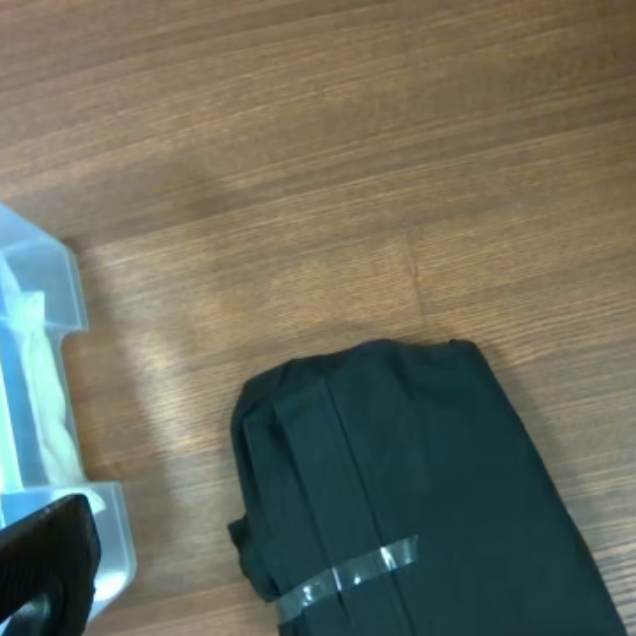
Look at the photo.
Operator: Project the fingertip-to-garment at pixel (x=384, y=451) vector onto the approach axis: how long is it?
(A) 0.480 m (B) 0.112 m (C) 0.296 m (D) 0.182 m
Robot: D
